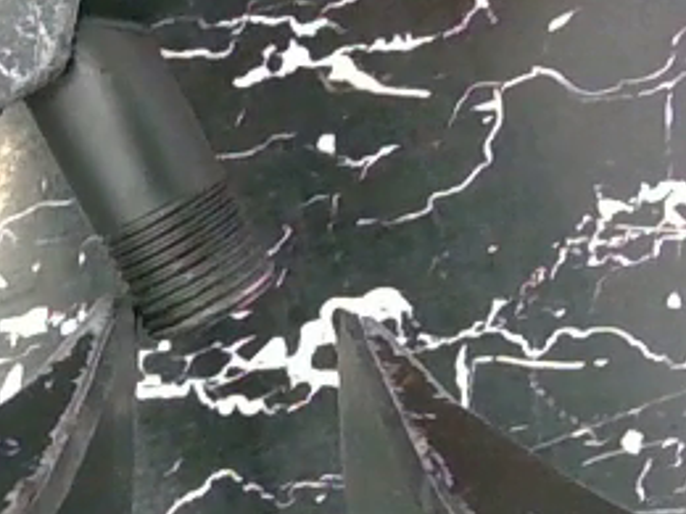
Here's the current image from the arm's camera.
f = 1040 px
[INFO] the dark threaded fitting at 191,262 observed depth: 5 inches
